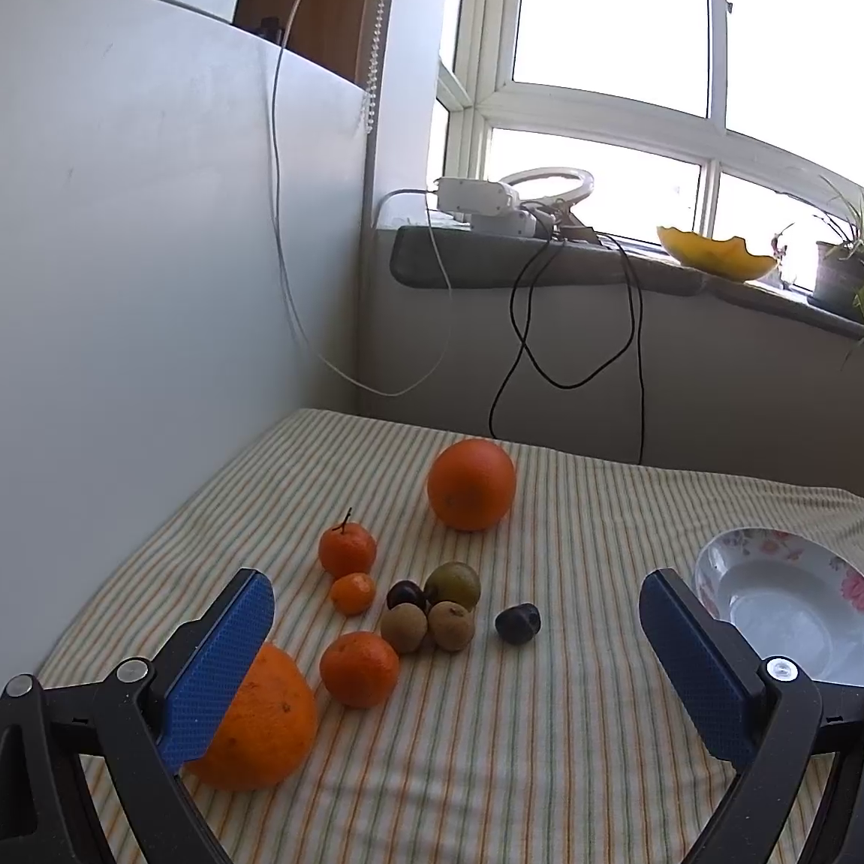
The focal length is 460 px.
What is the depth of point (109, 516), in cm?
24.6
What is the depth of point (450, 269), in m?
0.57
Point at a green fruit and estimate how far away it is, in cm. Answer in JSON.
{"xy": [455, 581], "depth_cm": 25.9}
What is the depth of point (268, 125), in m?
0.32
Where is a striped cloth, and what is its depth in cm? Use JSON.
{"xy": [546, 778], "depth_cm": 17.1}
